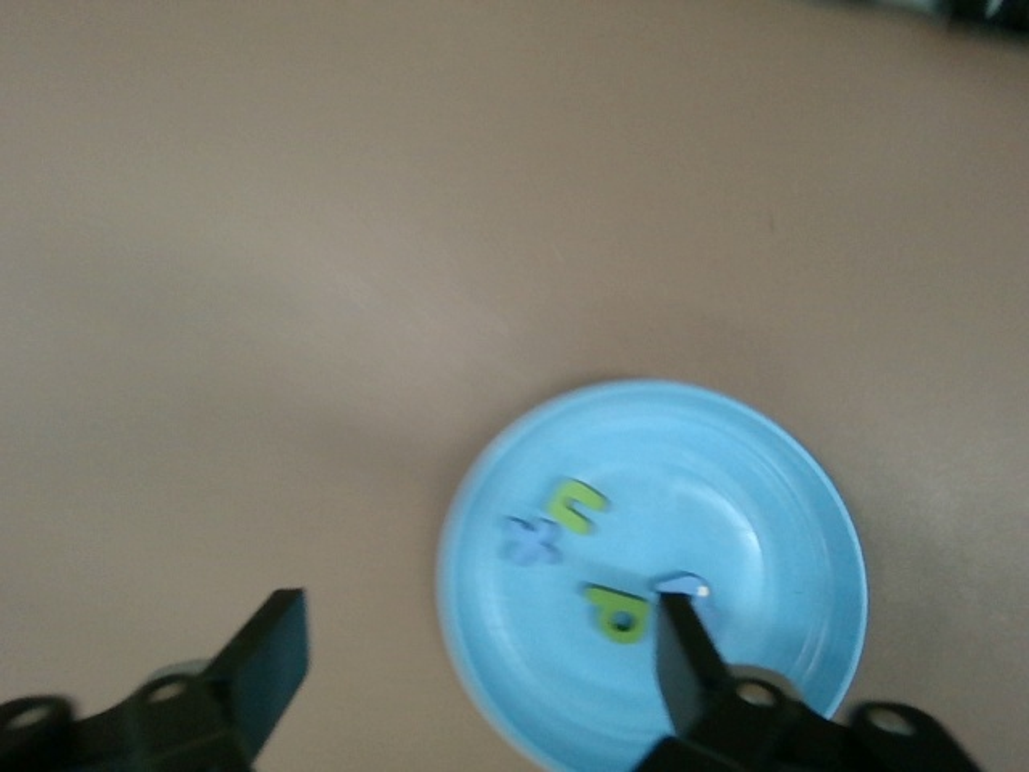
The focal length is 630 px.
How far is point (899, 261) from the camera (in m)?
0.31
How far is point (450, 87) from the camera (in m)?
0.34
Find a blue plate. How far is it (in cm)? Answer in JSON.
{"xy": [627, 491], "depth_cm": 31.7}
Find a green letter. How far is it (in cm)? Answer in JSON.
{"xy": [623, 611], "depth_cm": 31.3}
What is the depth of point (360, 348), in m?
0.35
